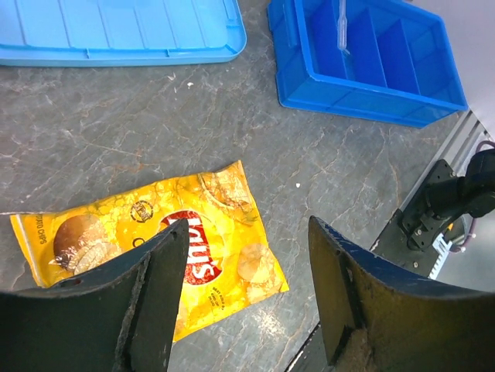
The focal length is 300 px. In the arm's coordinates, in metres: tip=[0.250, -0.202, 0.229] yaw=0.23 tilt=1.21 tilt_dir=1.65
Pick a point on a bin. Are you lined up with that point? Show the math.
Bin: pixel (363, 86)
Where the gripper would land if lowered straight down: (174, 260)
Error right in the image ≈ 0.228 m
Error up in the image ≈ 0.237 m
Image right, in the arm's axes = (cos(yaw), sin(yaw)) = (cos(0.23), sin(0.23)) = (0.974, 0.228)
Image up, in the arm's axes = (-sin(yaw), cos(yaw)) = (-0.228, 0.974)
Move = error right · image right + error up · image up = 0.228 · (0.974, 0.228) + 0.237 · (-0.228, 0.974) = (0.168, 0.283) m
New position = tip + move = (0.250, -0.202) + (0.168, 0.283) = (0.418, 0.081) m
Length of the move = √(0.168² + 0.283²) = 0.329 m
Lined up (within 0.02 m)? 0.329 ≥ 0.02, so no
